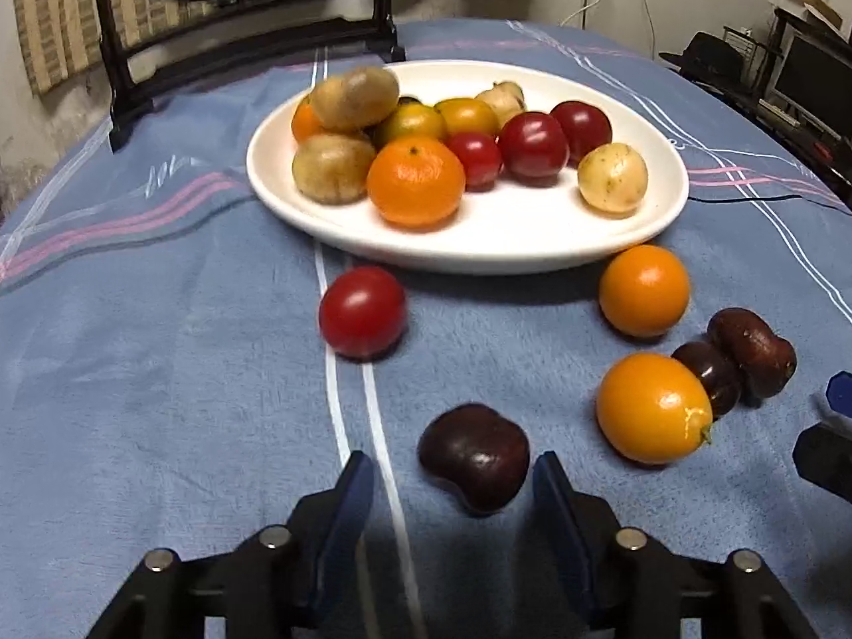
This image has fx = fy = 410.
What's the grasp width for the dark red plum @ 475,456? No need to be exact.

Looks like 3 cm.

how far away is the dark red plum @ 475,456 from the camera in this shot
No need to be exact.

It's about 11 cm away.

